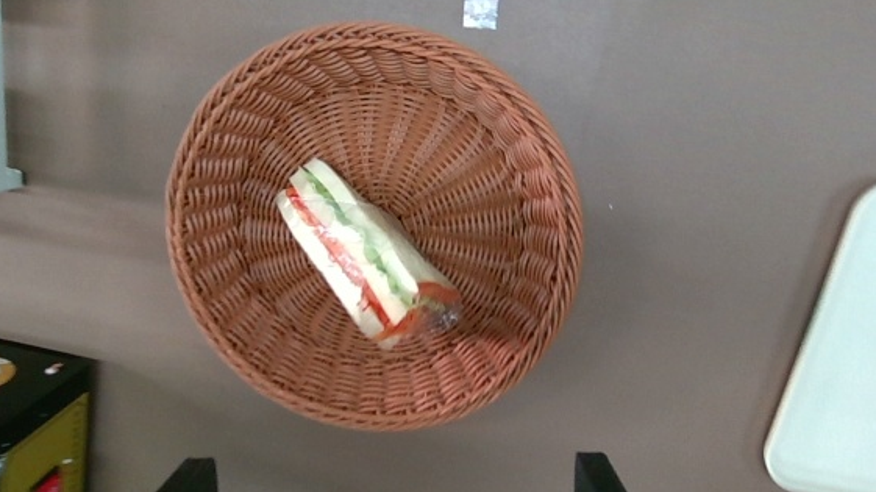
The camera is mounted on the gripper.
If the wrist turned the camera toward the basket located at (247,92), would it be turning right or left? left
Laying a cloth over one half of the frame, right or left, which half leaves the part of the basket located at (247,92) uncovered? right
